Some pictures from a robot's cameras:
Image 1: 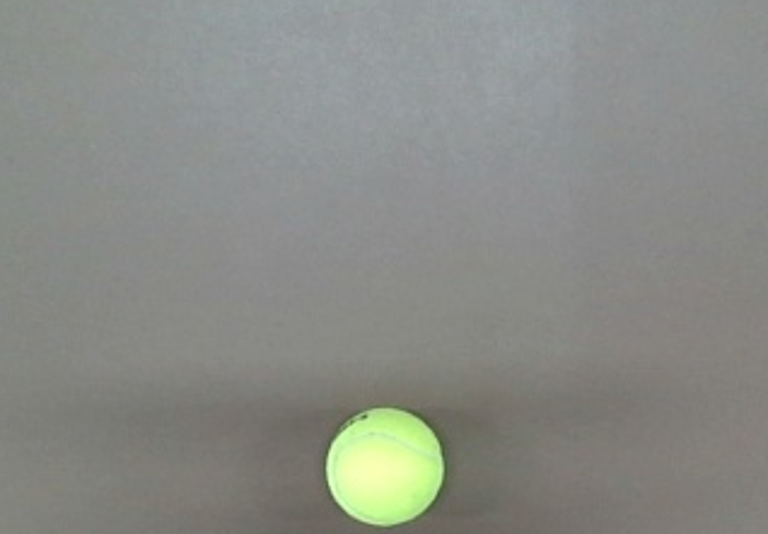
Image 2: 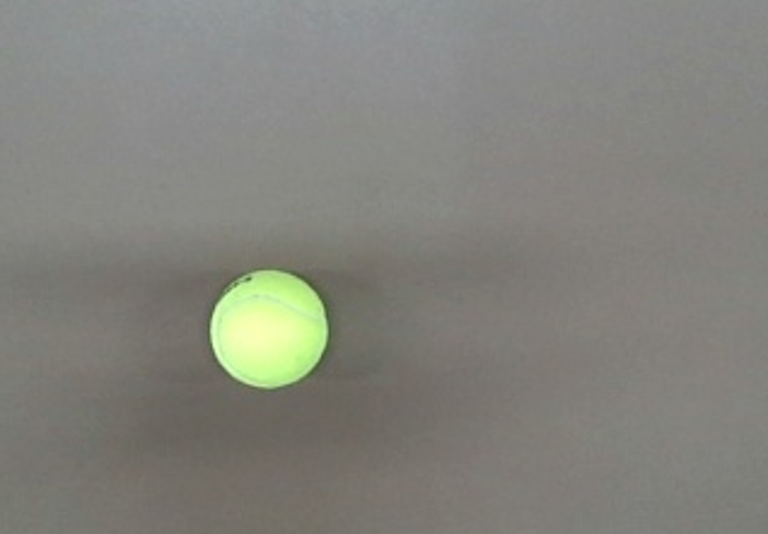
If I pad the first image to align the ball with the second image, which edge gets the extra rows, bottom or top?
bottom
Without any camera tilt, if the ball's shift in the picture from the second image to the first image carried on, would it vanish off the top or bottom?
bottom
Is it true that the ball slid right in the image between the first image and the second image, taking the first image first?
no
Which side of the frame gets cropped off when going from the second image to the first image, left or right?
right
